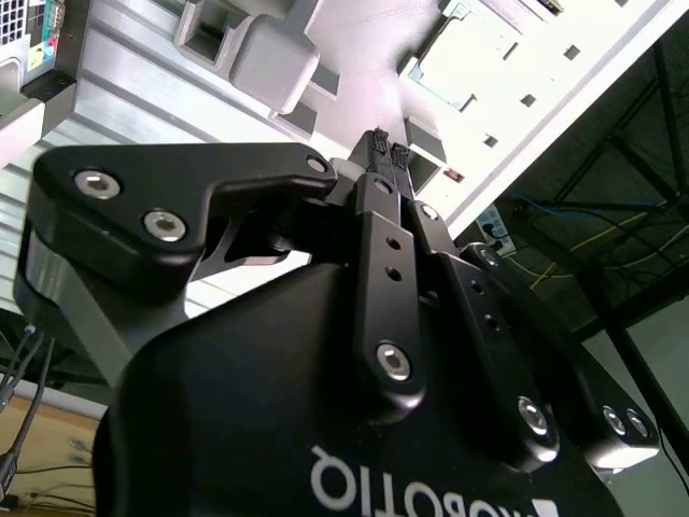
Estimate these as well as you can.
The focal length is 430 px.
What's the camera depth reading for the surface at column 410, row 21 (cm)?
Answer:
28.1 cm.
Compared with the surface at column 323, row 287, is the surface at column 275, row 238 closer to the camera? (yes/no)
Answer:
No.
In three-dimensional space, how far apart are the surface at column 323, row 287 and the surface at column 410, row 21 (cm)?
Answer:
25.6 cm.
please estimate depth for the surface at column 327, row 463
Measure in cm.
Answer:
6.1 cm.
